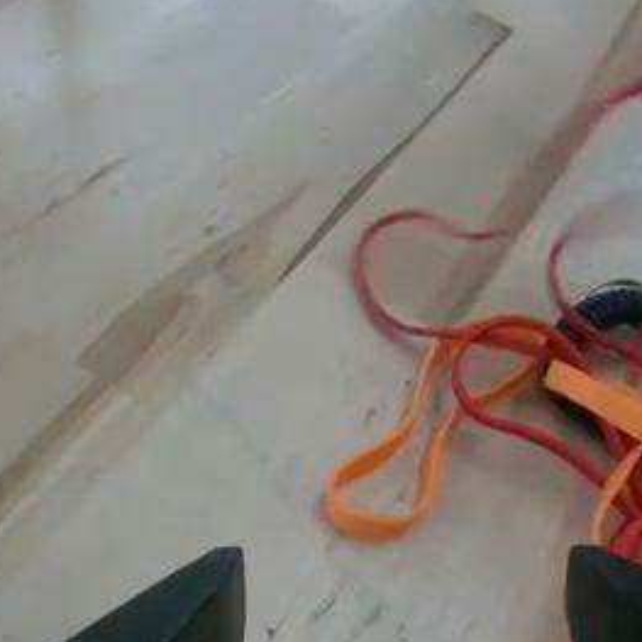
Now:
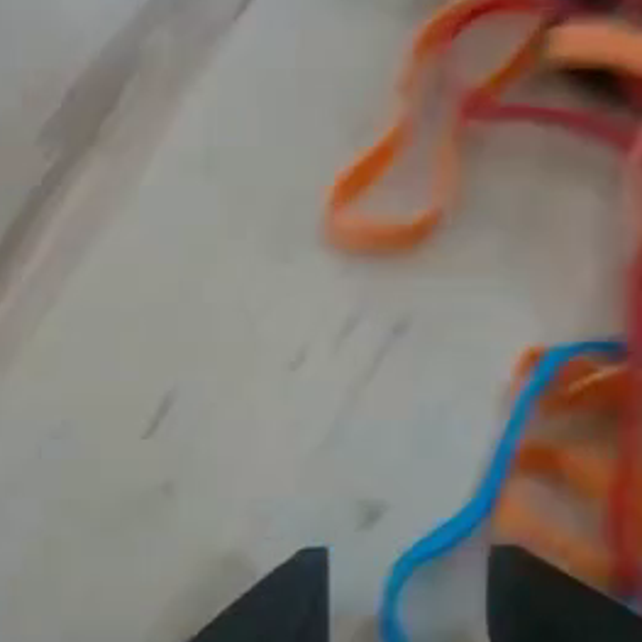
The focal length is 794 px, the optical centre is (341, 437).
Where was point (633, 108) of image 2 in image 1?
[605, 446]
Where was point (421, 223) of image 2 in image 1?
[407, 518]
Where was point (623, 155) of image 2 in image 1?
[592, 492]
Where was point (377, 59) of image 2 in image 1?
[392, 351]
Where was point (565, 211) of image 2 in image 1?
[533, 529]
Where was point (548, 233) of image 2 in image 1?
[515, 547]
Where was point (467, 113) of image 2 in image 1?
[462, 416]
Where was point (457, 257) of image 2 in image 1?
[434, 555]
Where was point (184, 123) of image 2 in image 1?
[212, 374]
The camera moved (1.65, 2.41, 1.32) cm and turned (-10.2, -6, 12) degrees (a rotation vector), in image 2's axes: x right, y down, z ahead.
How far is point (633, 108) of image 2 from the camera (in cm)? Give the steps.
Same point in image 1: (605, 446)
Lens distortion: small
With the camera's turn undone = (605, 446) rotated by (10.2, 6, -12) degrees = (688, 233)
Parallax in y = 233 − 108 = 125 px
Pixels from centre = 233 − 437 = -204 px
Depth = (focal length × move down − pixels from centre × move ahead) ÷ parallax = (794 × 2.41 − (-204) × 1.32) ÷ 125 = (1913.54 − (-269.28)) ÷ 125 = 2182.82 ÷ 125 = 17.5 cm
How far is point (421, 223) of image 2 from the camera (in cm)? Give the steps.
Same point in image 1: (407, 518)
Lens distortion: small
With the camera's turn undone = (407, 518) rotated by (10.2, 6, -12) degrees = (492, 353)
Parallax in y = 353 − 223 = 130 px
Pixels from centre = 353 − 437 = -84 px
Depth = (focal length × move down − pixels from centre × move ahead) ÷ parallax = (794 × 2.41 − (-84) × 1.32) ÷ 130 = (1913.54 − (-110.88)) ÷ 130 = 2024.42 ÷ 130 = 15.6 cm
